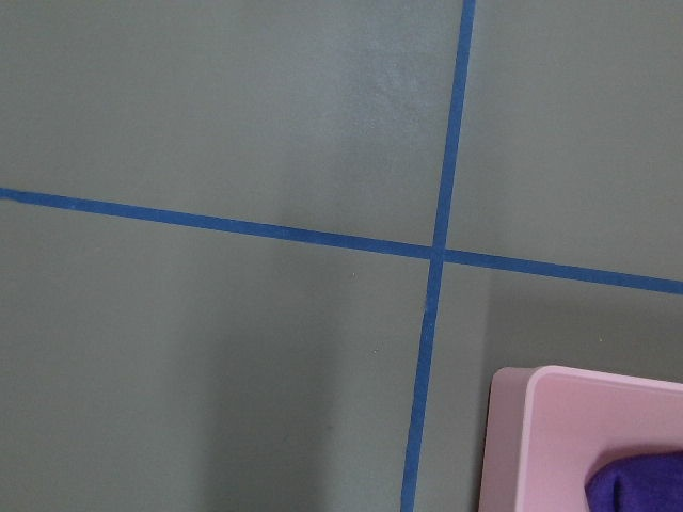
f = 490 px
(1) What's the camera depth reading for the surface at (312, 217)?
Solution: Its depth is about 15.0 inches.
(2) Tell me: the surface at (518, 490) or the surface at (133, 238), which is nearer the camera?
Solution: That would be the surface at (518, 490).
(3) How far apart are the surface at (572, 270) and the surface at (662, 32) in real space, point to point?
Solution: About 8.3 inches apart.
(4) camera to the surface at (662, 32) distance pls
Solution: Approximately 15.6 inches.
(5) Please give distance of the surface at (632, 34) from the surface at (518, 490).
Solution: Roughly 14.2 inches in a straight line.
(6) What depth does the camera see the surface at (632, 34) at?
Solution: The surface at (632, 34) sits about 15.6 inches away.
(7) Find the distance between the surface at (187, 153) and the camera.
Solution: 15.4 inches.
